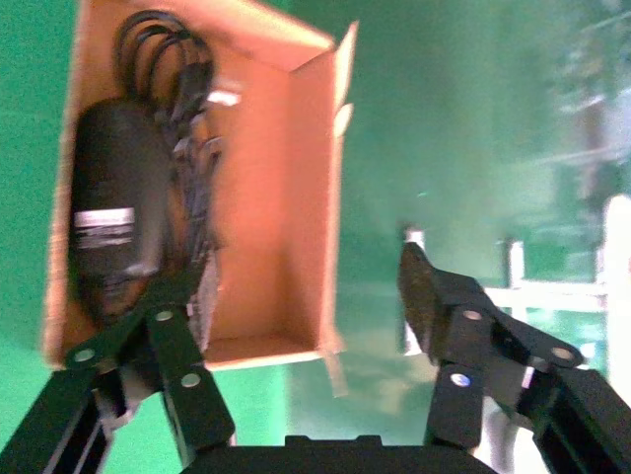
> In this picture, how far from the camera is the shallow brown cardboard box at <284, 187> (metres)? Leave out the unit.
0.37
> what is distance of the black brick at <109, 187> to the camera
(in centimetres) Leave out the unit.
24
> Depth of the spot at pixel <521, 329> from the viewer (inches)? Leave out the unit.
4
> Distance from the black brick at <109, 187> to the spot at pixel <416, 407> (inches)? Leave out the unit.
15
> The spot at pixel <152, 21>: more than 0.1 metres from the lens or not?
Yes
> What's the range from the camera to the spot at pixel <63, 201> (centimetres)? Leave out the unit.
24
